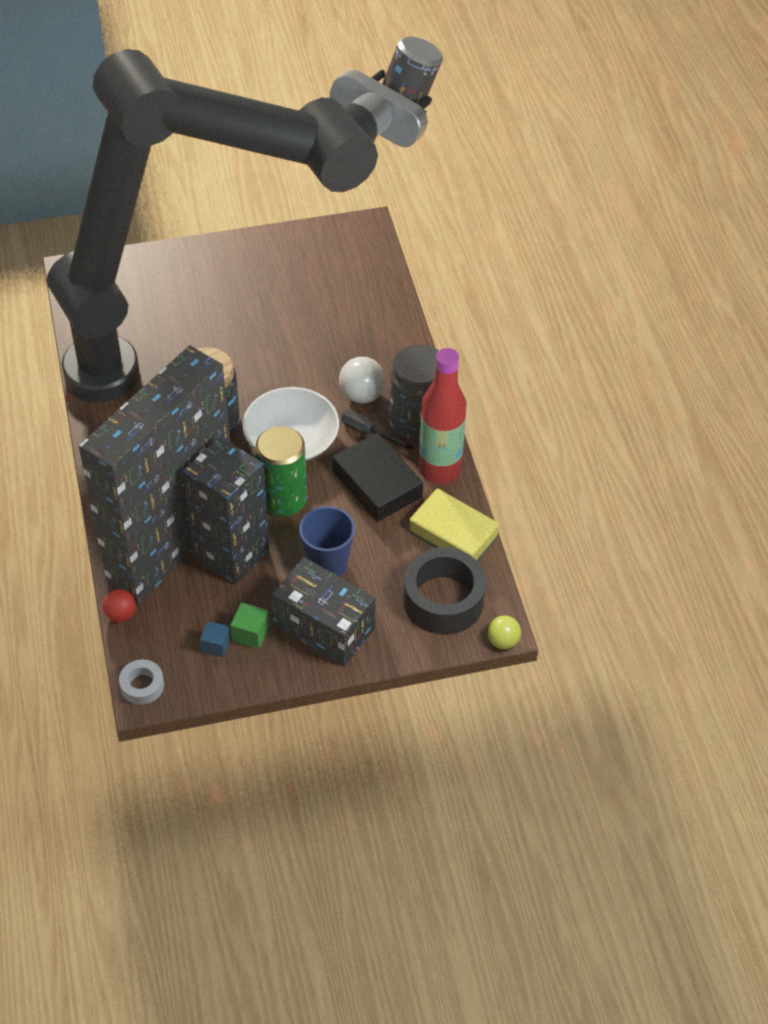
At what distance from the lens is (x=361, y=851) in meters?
2.64

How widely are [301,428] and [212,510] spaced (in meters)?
0.31

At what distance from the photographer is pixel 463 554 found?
7.146 feet

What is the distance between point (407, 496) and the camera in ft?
7.44

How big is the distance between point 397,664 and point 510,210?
1.66 meters

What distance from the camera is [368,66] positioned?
12.523ft

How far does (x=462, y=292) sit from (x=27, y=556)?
104.6 centimetres

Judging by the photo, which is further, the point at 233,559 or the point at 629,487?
the point at 629,487

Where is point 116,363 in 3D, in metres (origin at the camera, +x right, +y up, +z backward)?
(-0.384, 0.213, -2.375)

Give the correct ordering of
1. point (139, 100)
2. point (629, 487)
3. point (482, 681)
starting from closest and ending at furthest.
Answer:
1. point (139, 100)
2. point (482, 681)
3. point (629, 487)

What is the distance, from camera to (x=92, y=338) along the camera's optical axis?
2310 mm

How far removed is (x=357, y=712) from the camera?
2792mm

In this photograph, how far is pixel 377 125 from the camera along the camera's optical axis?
85.61 inches

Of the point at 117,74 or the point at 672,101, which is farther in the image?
the point at 672,101

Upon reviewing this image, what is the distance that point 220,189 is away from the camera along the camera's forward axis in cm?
356.0

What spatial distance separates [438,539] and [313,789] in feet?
2.18

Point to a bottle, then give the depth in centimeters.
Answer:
[443, 422], 220.2 centimeters

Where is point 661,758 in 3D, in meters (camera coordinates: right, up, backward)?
(0.461, -0.410, -2.749)

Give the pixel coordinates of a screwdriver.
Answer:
(367, 426)
